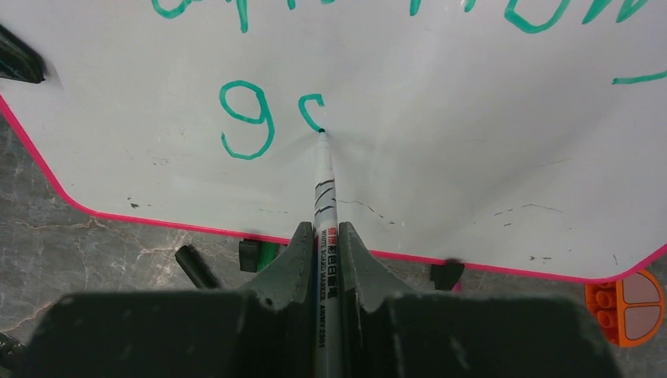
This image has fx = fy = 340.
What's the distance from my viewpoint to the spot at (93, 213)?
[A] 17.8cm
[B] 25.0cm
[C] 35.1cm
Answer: B
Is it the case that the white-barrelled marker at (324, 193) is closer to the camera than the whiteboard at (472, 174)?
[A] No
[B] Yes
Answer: B
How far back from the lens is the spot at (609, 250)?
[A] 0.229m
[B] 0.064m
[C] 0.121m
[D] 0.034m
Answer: A
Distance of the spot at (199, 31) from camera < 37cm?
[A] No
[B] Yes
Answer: B
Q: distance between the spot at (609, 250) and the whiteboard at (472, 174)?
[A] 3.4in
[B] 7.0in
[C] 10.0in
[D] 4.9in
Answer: D
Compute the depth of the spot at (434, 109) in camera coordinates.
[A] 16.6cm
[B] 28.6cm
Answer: A
